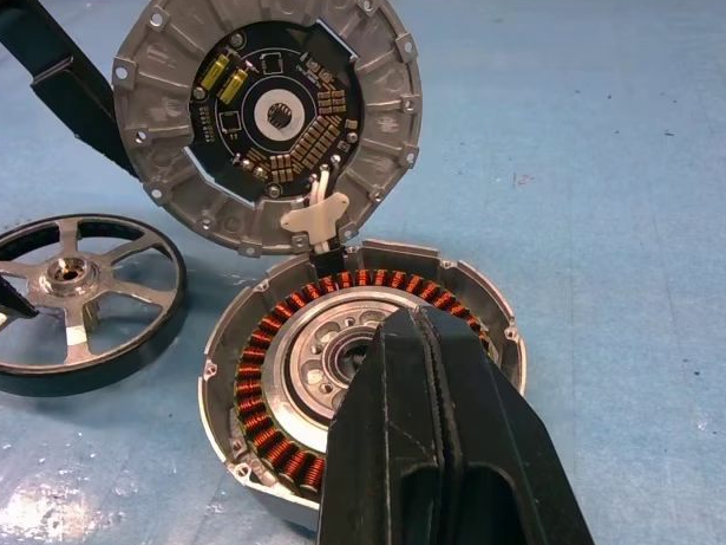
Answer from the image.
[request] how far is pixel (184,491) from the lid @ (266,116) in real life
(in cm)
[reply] 12.8
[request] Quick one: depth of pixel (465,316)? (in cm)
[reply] 15.7
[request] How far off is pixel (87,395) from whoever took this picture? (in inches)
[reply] 7.3
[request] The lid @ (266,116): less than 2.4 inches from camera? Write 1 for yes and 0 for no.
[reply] 0
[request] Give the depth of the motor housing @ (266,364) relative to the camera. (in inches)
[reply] 5.9
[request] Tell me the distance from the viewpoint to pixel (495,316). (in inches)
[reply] 6.1
